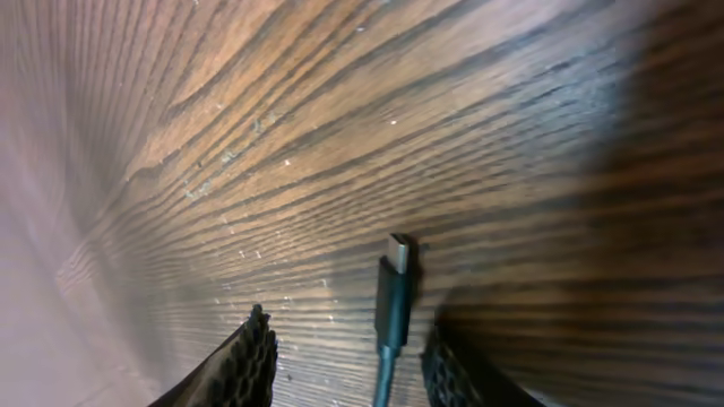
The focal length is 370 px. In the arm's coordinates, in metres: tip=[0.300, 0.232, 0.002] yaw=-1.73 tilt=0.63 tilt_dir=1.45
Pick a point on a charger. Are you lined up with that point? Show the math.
Charger: pixel (394, 296)
Spot straight below the gripper: (372, 321)
Gap right in the image ≈ 0.004 m
Gap up in the image ≈ 0.010 m
Image right, in the arm's axes = (cos(yaw), sin(yaw)) = (cos(-1.73), sin(-1.73)) = (-0.159, -0.987)
Image up, in the arm's axes = (-sin(yaw), cos(yaw)) = (0.987, -0.159)
Move = gap right × image right + gap up × image up = 0.004 × (-0.159, -0.987) + 0.010 × (0.987, -0.159) = (0.009, -0.006) m
Goal = tip + move = (0.300, 0.232) + (0.009, -0.006) = (0.309, 0.226) m
Distance to move = √(0.009² + (-0.006)²) = 0.011 m
Lined up (within 0.02 m)? 0.011 < 0.02, so yes
